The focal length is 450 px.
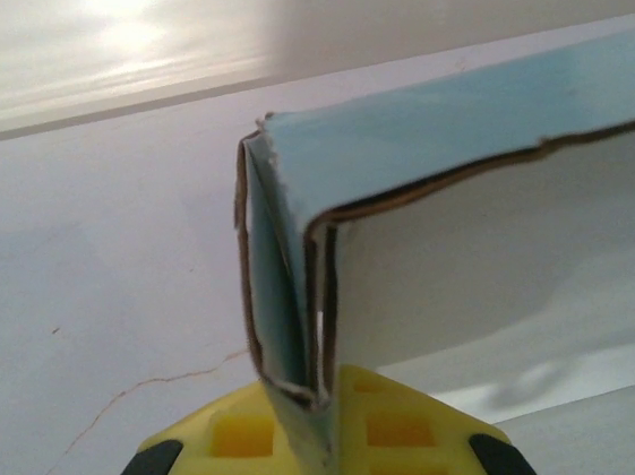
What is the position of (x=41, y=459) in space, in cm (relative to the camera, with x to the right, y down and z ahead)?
(-10.3, 8.3, 16.7)

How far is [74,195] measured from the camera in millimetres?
312

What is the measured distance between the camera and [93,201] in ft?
0.987

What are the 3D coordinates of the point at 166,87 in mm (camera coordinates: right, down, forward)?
(-146, -145, 426)

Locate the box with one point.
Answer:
[466, 122]

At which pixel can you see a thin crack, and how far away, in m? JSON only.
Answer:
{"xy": [152, 380], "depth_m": 0.186}

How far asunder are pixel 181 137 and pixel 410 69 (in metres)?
0.204

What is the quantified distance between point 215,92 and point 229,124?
0.297ft

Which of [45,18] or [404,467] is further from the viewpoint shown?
[45,18]

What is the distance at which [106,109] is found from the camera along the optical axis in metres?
0.432

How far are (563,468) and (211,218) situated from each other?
206 millimetres

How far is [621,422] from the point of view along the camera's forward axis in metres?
0.146

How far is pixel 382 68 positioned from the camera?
396 millimetres

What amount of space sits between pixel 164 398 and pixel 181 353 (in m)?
0.021

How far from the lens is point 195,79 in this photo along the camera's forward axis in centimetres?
42.5

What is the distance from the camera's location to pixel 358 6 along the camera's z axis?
1.319ft

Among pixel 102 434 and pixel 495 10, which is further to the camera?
pixel 495 10

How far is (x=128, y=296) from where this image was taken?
226 mm

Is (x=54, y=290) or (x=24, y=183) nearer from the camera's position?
(x=54, y=290)
